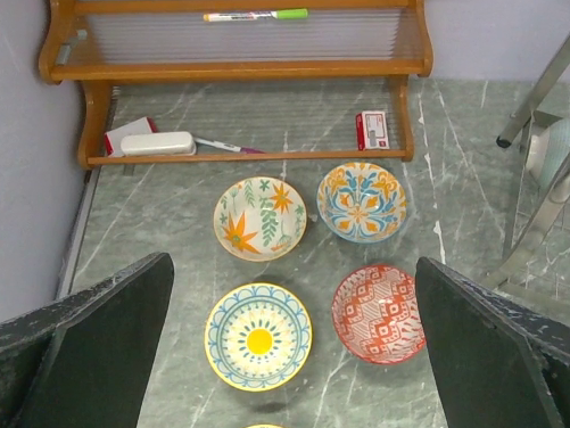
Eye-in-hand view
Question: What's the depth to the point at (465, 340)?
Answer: 10.2 cm.

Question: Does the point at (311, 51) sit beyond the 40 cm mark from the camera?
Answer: Yes.

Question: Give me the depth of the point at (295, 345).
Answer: 53.9 cm.

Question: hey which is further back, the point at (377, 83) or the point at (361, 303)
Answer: The point at (377, 83).

